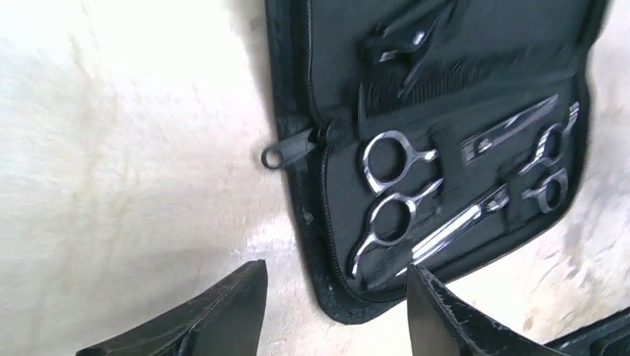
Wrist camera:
**Please give distance of the clip at column 412, row 28 from the comb at column 445, row 80.**
About 3.1 cm.

**Please give distance of the spot at pixel column 81, row 205 from the scissors at column 391, row 221.**
About 12.7 cm.

**Please give distance of the spot at pixel column 538, row 154 from the spot at pixel column 495, row 155.**
About 4.1 cm.

**Please give distance of the spot at pixel column 24, row 320 from the spot at pixel column 28, row 81.**
About 7.5 cm.

**Please give distance of the spot at pixel column 437, row 244 from the spot at pixel column 360, row 102.**
About 9.0 cm.

**depth check: the comb at column 445, row 80 beyond the spot at pixel column 81, row 205? (Y/N)**
Y.

**Camera-to-clip at column 412, row 28 range?**
About 18.3 cm.

